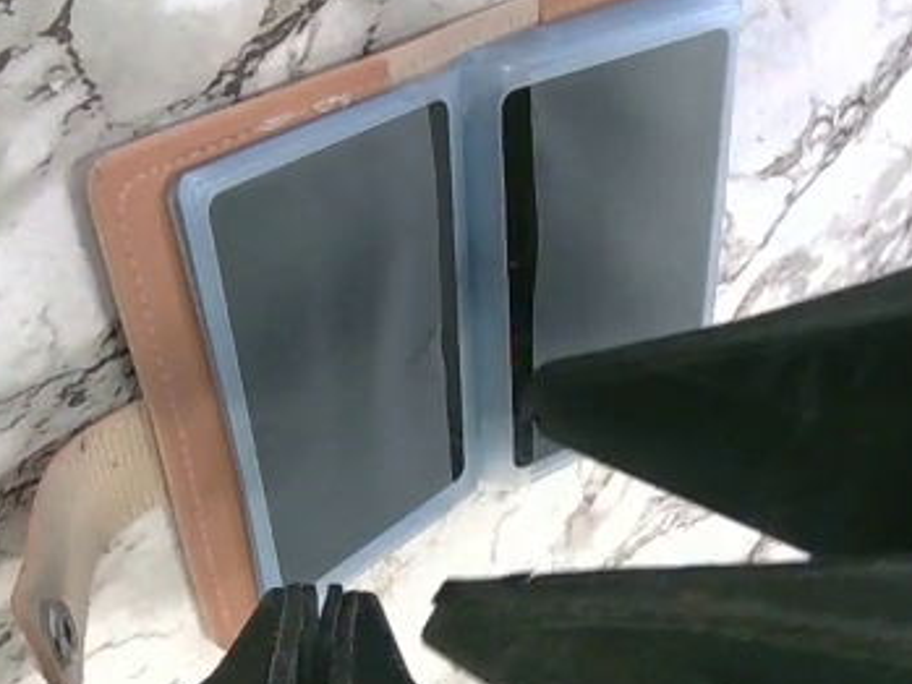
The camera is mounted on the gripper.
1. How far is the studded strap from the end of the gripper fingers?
39 millimeters.
